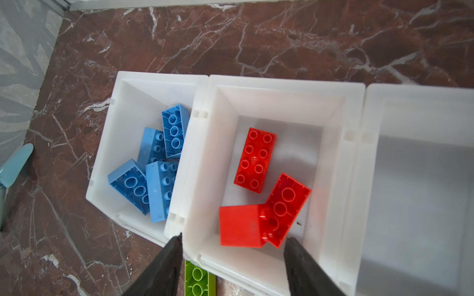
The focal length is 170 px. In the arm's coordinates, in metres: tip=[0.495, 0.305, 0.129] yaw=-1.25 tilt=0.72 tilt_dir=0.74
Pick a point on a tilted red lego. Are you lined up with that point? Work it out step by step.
Tilted red lego: at (239, 225)
Spot straight below the gripper: (254, 218)
Error right in the picture ≈ -0.016 m
Error up in the picture ≈ -0.007 m
Picture right, in the arm's axes = (cos(yaw), sin(yaw)) = (cos(-1.25), sin(-1.25)) = (0.315, -0.949)
Picture up, in the arm's axes = (-sin(yaw), cos(yaw)) = (0.949, 0.315)
Move = error right · picture right + error up · picture up = -0.016 · (0.315, -0.949) + (-0.007) · (0.949, 0.315) = (-0.012, 0.013) m
Target = tip + move = (0.495, 0.305) + (-0.012, 0.013) = (0.483, 0.318) m
Distance to move = √((-0.012)² + 0.013²) = 0.018 m
Lined up (within 0.02 m)? 0.018 < 0.02, so yes
